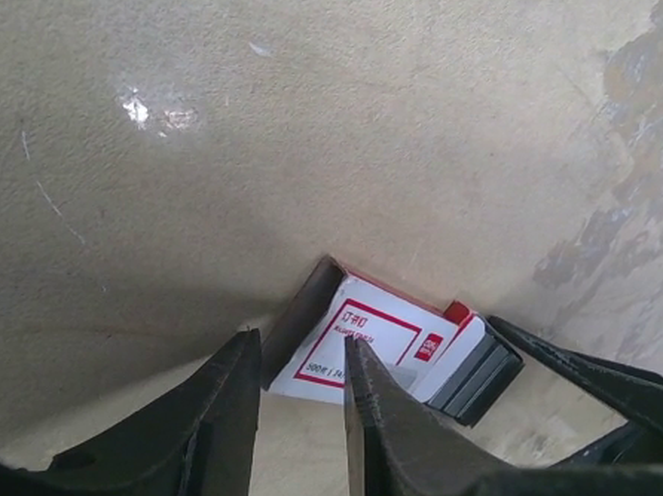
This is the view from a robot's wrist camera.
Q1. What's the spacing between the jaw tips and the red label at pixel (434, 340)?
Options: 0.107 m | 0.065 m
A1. 0.065 m

